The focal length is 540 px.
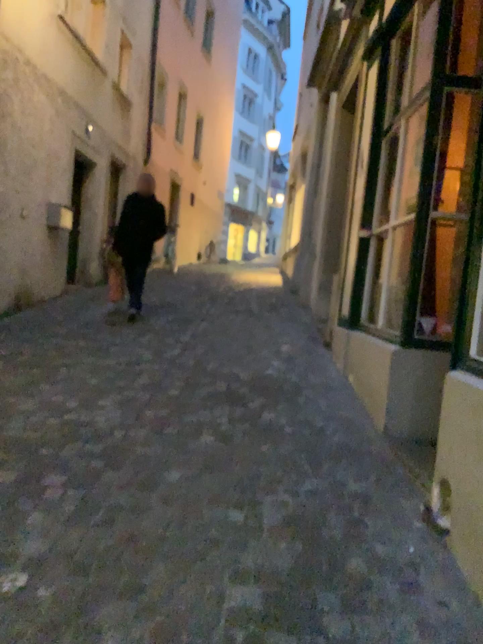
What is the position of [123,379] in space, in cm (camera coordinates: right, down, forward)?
(-88, 48, 404)

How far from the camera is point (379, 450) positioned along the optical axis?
3045 millimetres

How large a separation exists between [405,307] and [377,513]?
1.56m

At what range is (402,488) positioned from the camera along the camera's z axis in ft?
8.45

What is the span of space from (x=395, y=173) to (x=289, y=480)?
264 cm

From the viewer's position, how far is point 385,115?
13.7 ft

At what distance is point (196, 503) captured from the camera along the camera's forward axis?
7.75 ft

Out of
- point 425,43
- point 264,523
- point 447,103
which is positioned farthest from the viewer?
point 447,103

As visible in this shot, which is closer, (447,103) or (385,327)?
(385,327)

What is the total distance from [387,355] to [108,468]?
6.02 feet

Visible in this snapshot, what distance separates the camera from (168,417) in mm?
3369

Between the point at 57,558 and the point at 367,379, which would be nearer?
the point at 57,558

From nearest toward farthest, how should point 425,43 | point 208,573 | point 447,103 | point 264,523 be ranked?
1. point 208,573
2. point 264,523
3. point 425,43
4. point 447,103

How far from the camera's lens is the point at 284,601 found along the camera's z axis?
1.76 metres

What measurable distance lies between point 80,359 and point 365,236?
8.32 ft

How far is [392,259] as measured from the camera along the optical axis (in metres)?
4.32

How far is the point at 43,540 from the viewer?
6.67 feet

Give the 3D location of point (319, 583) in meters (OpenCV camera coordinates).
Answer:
(0.27, 0.92, 1.86)

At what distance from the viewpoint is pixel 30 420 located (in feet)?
10.3

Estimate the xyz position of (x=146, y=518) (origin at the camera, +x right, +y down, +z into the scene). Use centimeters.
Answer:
(-39, 83, 222)

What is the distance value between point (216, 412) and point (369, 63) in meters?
3.17

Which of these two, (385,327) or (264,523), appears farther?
(385,327)

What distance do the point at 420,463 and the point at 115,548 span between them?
5.22 feet
